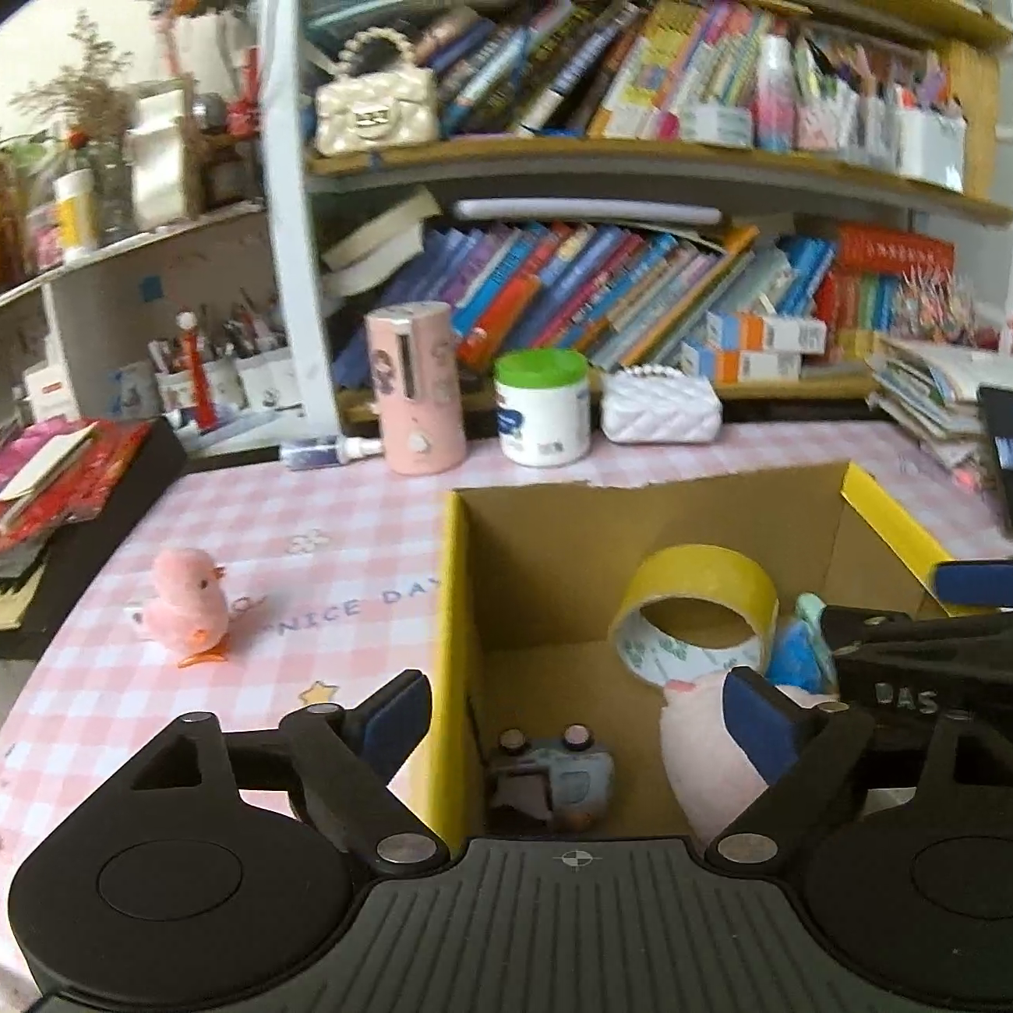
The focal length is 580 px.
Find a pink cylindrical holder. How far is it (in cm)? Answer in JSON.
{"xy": [414, 386], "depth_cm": 51.6}
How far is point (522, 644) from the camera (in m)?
0.362
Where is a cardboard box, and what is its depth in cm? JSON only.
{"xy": [500, 546], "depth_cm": 32.1}
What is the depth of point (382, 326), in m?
0.492
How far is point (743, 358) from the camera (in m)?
0.669
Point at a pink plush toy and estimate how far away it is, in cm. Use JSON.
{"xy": [695, 764], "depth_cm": 23.1}
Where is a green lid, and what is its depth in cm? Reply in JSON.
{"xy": [541, 368], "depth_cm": 54.3}
